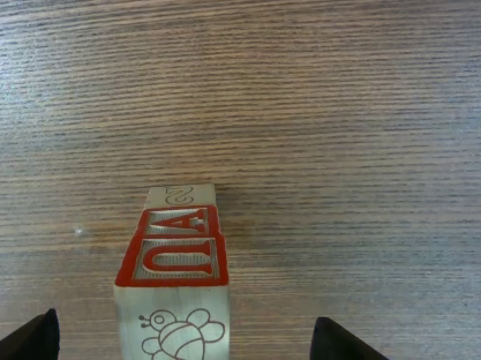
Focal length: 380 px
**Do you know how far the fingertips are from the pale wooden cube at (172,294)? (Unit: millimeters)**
10 millimeters

